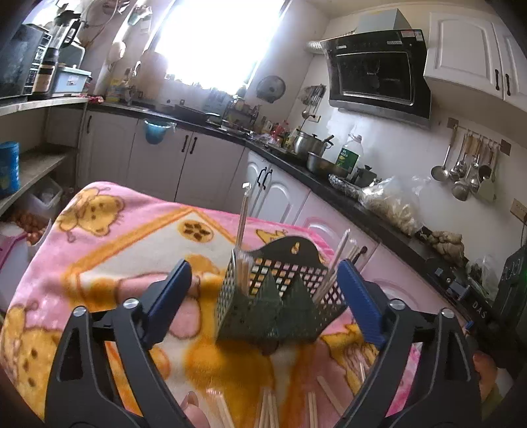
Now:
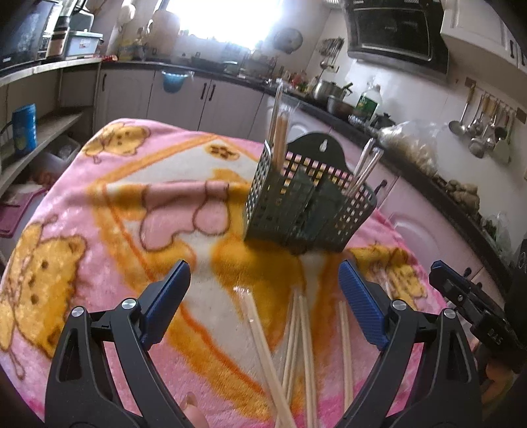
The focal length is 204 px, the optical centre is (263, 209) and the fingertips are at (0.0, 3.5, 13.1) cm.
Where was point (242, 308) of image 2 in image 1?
[215, 406]
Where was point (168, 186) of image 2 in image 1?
[140, 281]
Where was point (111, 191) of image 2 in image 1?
[84, 284]
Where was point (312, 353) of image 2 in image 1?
out of view
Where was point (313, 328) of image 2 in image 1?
[282, 420]
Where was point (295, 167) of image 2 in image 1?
[265, 271]
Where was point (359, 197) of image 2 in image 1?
[332, 293]
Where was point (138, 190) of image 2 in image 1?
[110, 286]
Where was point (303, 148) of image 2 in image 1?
[274, 253]
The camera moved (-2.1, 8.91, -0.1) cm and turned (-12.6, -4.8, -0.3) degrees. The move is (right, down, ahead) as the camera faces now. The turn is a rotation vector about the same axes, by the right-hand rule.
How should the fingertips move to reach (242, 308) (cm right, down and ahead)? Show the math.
Match in image 1: (215, 406)
Lens distortion: too large to triangulate
Estimated depth ≈ 19.7 cm
Right of the camera ≈ -2.2 cm
Down from the camera ≈ 10.4 cm
Offset = (right, down, depth) - fingertips = (-2.2, 10.4, 19.7) - (0.0, 3.5, 13.1) = (-2.2, 6.9, 6.6) cm
Between the fingers? no
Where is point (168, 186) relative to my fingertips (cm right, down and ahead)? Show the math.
Match in image 1: (140, 281)
Lens distortion: too large to triangulate
Estimated depth ≈ 29.6 cm
Right of the camera ≈ -14.9 cm
Down from the camera ≈ -3.7 cm
Offset = (right, down, depth) - fingertips = (-14.9, -3.7, 29.6) - (0.0, 3.5, 13.1) = (-14.9, -7.2, 16.5) cm
Between the fingers? no
